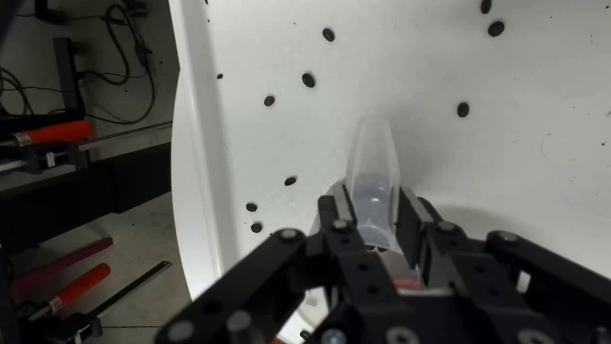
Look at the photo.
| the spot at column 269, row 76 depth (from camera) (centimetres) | 30.7 |
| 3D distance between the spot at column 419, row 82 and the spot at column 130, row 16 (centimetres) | 122.9 |
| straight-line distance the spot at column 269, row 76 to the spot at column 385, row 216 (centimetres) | 18.7 |
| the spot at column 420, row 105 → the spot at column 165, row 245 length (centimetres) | 139.2 |
